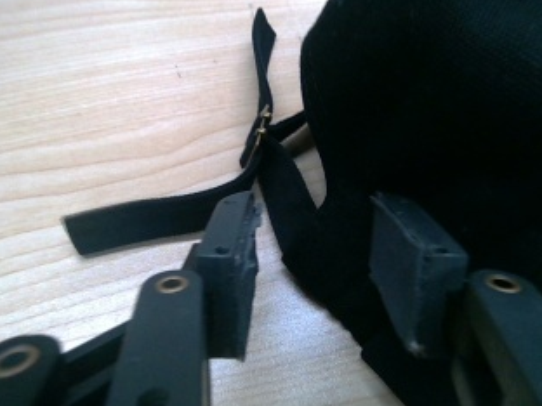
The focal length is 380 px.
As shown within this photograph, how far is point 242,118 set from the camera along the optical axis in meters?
0.165

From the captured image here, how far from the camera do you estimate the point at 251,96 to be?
172 millimetres

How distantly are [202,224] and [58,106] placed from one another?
0.095 metres

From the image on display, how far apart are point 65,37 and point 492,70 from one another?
0.652ft

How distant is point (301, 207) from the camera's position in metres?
0.126

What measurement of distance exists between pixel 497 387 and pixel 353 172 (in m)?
0.059

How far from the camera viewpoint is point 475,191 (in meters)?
0.079

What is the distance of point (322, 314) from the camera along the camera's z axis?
125 millimetres

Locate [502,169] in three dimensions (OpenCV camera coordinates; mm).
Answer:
(45, -7, 72)

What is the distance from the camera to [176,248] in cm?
13.9

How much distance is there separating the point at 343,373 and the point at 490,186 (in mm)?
75

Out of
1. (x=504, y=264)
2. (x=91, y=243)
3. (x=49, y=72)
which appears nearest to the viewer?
(x=504, y=264)

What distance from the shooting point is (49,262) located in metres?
0.136

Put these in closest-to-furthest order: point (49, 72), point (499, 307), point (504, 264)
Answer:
point (499, 307), point (504, 264), point (49, 72)

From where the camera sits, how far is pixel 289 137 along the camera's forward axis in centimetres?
16.1

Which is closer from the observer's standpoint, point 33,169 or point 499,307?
point 499,307

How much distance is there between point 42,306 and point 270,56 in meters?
0.142

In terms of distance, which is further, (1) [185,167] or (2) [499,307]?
(1) [185,167]

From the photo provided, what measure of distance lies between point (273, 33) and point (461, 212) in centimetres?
14.4

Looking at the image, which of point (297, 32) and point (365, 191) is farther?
point (297, 32)

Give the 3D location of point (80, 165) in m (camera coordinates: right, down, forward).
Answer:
(-0.079, -0.016, 0.155)

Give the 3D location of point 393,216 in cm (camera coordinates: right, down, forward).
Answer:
(2.8, 0.3, 8.6)

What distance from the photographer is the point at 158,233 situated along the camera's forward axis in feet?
0.459
